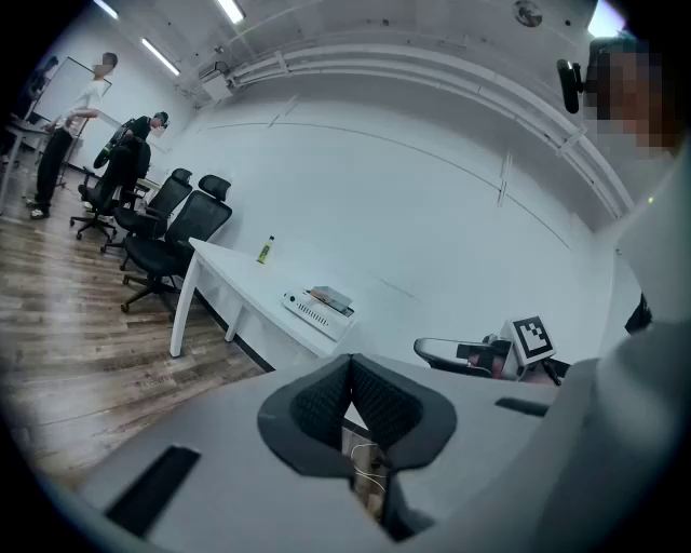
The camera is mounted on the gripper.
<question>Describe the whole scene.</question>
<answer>Dark gripper fingers fill the bottom centre of a wide fisheye view of a bright room with white walls and a wood-look floor. A white table against the wall holds a few items, with black mesh office chairs beyond it and people near a whiteboard on the left. Another person's blurred face is at the upper right, and a block with a black-and-white square marker is at the lower right.</answer>
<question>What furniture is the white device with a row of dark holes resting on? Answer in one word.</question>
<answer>Table</answer>
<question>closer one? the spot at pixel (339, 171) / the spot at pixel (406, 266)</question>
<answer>the spot at pixel (406, 266)</answer>
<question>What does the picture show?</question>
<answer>A fisheye view from a gripper shows a white-walled room with a wood-look floor, a white table, black office chairs and a few people.</answer>
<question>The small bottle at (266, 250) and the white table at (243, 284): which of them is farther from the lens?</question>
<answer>the small bottle</answer>
